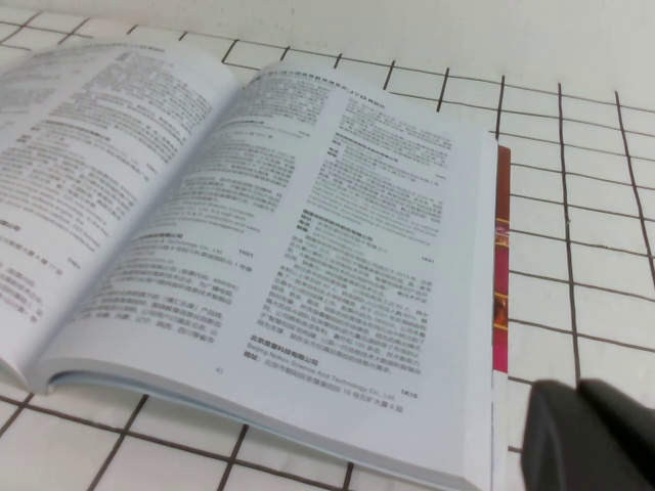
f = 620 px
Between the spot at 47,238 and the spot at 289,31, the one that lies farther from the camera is the spot at 289,31.
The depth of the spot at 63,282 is 307 millimetres.
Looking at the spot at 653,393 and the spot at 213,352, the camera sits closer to the spot at 213,352.
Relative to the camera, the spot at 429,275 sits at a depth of 339 millimetres.
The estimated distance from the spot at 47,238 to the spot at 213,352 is 115 millimetres.
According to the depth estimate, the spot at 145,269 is 302 millimetres from the camera.
